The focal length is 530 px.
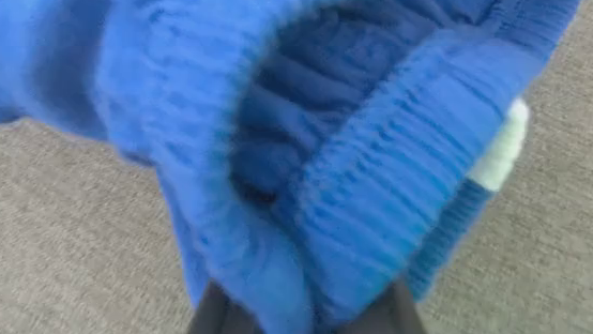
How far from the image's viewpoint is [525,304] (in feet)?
0.463

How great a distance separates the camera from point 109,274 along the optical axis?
6.10 inches

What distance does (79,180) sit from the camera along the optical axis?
0.161 meters

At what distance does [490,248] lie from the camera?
0.145 metres

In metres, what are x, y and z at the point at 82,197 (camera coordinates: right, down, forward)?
(-0.063, 0.009, 0.160)

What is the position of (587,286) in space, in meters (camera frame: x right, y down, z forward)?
(0.075, 0.031, 0.140)

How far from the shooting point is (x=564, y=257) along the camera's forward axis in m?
0.142

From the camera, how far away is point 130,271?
154 mm

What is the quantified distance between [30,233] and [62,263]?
1.4 centimetres

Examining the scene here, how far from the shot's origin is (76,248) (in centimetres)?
15.7

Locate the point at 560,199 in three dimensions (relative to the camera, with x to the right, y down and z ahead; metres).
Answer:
(0.072, 0.009, 0.145)

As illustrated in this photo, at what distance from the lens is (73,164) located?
0.162m

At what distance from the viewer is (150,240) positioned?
155 millimetres
